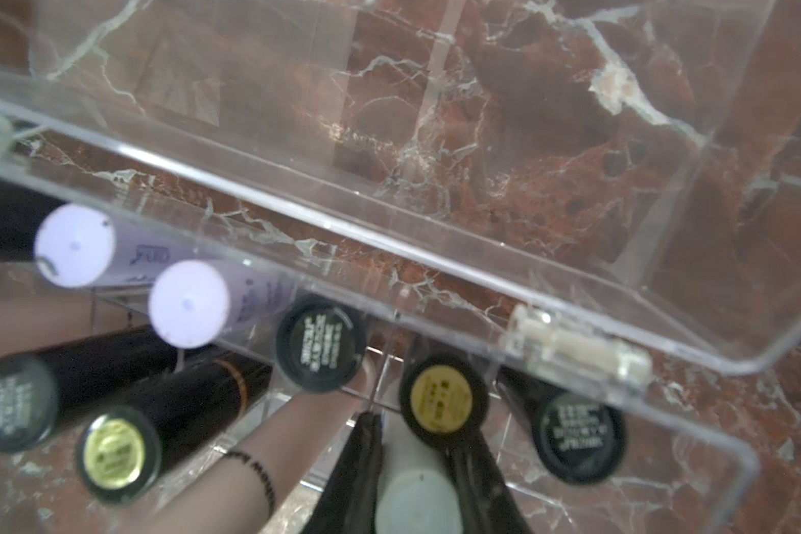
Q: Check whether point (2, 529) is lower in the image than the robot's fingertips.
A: yes
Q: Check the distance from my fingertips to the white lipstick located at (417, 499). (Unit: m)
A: 0.028
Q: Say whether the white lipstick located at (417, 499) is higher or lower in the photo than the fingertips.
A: lower
